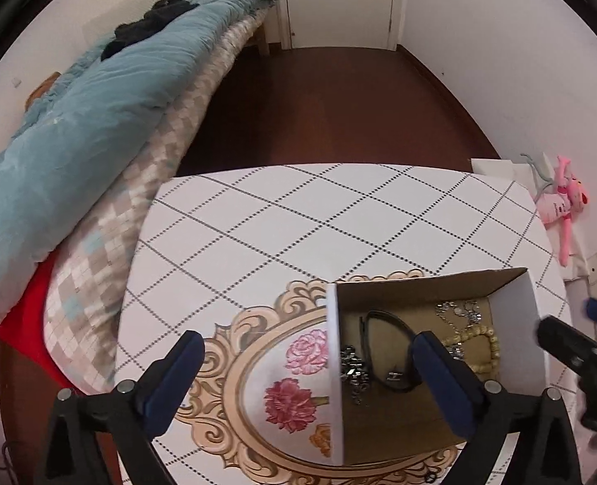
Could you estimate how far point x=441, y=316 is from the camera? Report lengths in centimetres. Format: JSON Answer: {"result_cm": 20.1}
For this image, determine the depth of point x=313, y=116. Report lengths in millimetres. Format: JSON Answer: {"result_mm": 1070}
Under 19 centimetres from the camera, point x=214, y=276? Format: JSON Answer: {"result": false}
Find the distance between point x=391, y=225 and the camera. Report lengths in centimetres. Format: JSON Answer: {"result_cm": 25.5}
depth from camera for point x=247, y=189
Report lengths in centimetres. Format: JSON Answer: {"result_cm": 29.2}
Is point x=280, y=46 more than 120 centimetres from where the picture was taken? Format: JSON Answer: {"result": true}
